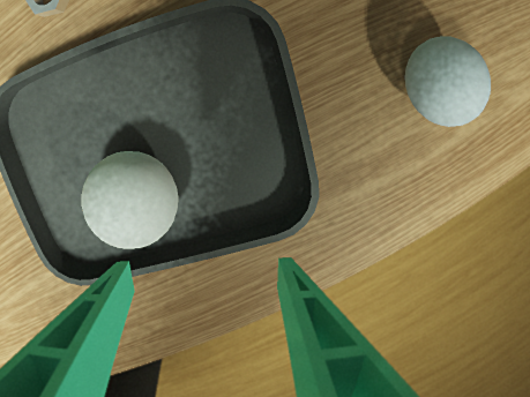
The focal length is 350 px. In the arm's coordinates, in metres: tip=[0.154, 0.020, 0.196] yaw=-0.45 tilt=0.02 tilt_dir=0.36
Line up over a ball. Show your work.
Ball: pixel (129, 200)
Where the gripper would land: (211, 180)
Gap right in the image ≈ -0.038 m
Gap up in the image ≈ 0.008 m (as if seen from straight overhead; perspective puts the point's pixel below the landing spot)
Image right, in the arm's axes = (cos(yaw), sin(yaw)) = (cos(-0.45), sin(-0.45)) = (0.900, -0.435)
Image up, in the arm's axes = (-sin(yaw), cos(yaw)) = (0.435, 0.900)
Move = gap right × image right + gap up × image up = -0.038 × (0.900, -0.435) + 0.008 × (0.435, 0.900) = (-0.031, 0.024) m
Goal = tip + move = (0.154, 0.020) + (-0.031, 0.024) = (0.123, 0.044) m
Length of the move = √((-0.031)² + 0.024²) = 0.039 m
Lined up before the move (within 0.02 m)? 0.039 ≥ 0.02, so no
